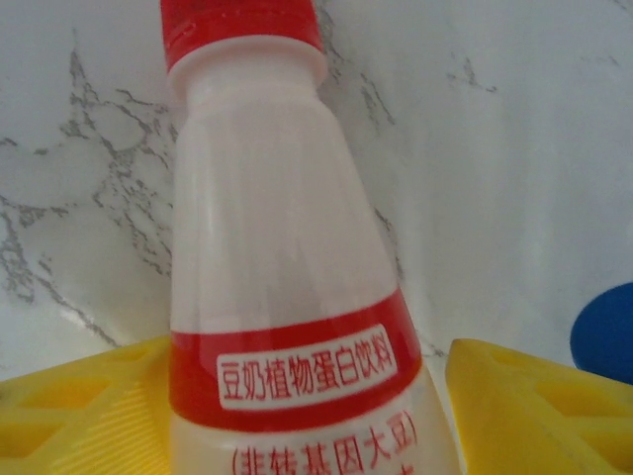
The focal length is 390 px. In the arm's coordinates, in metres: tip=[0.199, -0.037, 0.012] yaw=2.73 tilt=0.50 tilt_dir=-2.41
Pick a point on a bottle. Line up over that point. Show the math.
Bottle: pixel (298, 375)
Spot straight below the gripper: (319, 356)
Offset right in the picture ~ -0.010 m
Offset up in the picture ~ 0.011 m (measured in the arm's xy plane; from this camera angle, the point appears below the landing spot)
Picture right, in the arm's axes = (cos(yaw), sin(yaw)) = (cos(2.73), sin(2.73)) = (-0.916, 0.400)
Picture up, in the arm's axes = (-sin(yaw), cos(yaw)) = (-0.400, -0.916)
Move = offset right * picture right + offset up * picture up = -0.010 * (-0.916, 0.400) + 0.011 * (-0.400, -0.916) = (0.005, -0.014) m
Goal = tip + move = (0.199, -0.037) + (0.005, -0.014) = (0.204, -0.051) m
Length of the move = sqrt(0.005**2 + (-0.014)**2) = 0.015 m
Lined up before moving (within 0.02 m)? 0.015 < 0.02, so yes
